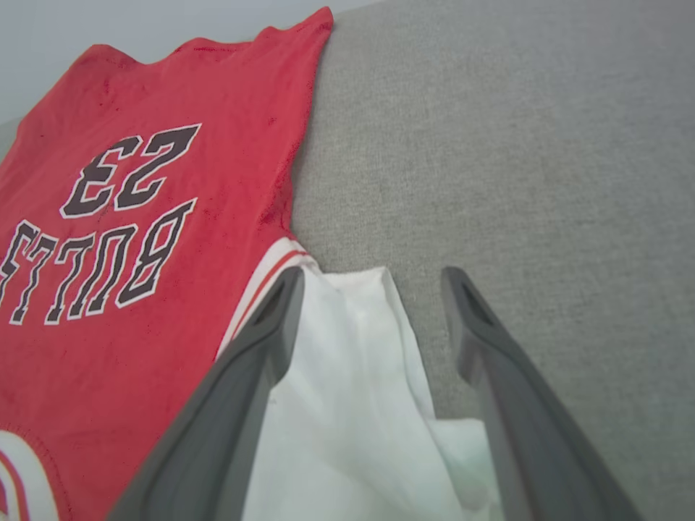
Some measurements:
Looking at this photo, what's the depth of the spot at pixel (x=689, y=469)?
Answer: 0.104 m
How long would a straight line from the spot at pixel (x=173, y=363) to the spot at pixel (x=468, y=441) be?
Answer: 0.140 m
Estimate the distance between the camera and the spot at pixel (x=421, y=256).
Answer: 0.166 m
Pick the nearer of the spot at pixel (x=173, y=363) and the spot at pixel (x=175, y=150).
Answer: the spot at pixel (x=173, y=363)
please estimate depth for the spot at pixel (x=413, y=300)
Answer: 0.157 m
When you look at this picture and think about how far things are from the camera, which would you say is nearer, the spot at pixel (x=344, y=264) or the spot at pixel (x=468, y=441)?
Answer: the spot at pixel (x=468, y=441)
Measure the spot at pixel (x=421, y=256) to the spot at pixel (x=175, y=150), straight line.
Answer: 0.206 m
